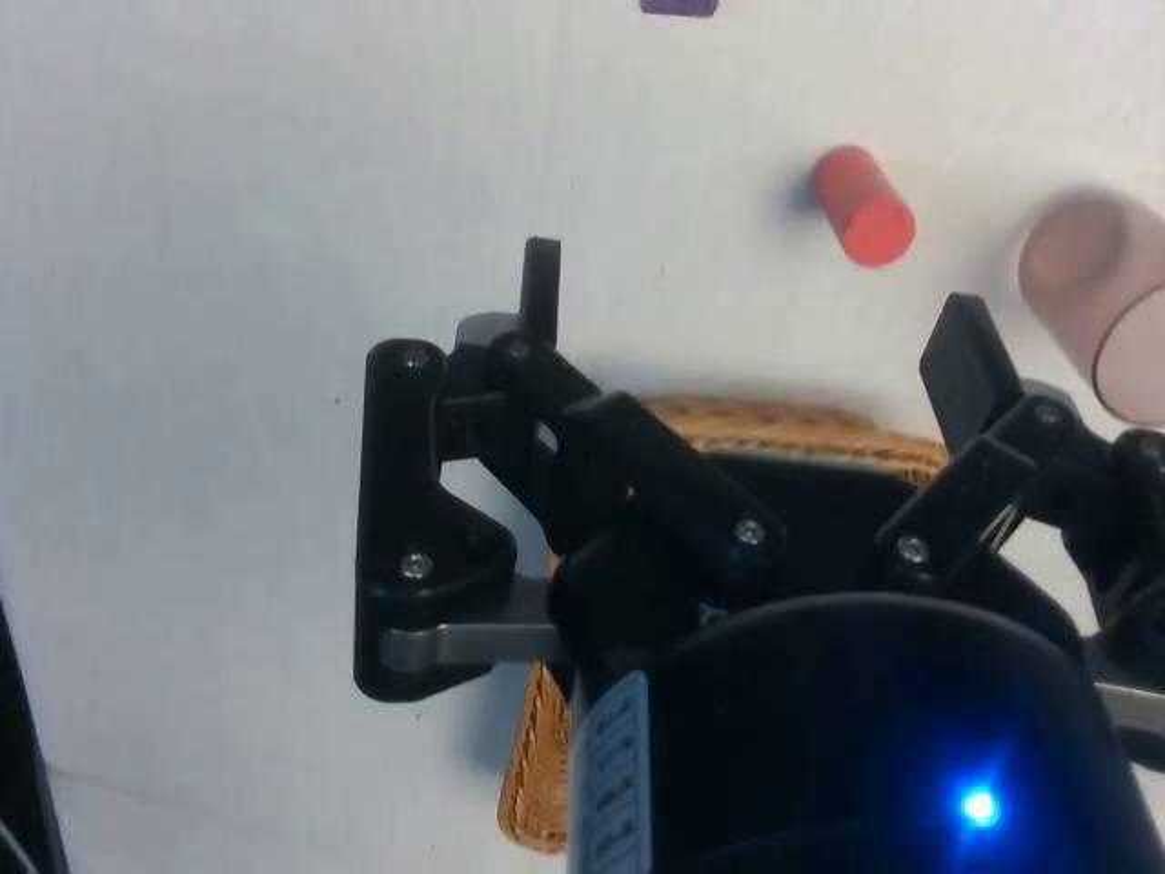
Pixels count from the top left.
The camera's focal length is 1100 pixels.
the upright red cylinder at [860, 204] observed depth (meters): 0.43
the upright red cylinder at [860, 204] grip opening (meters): 0.03
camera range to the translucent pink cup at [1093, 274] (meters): 0.47
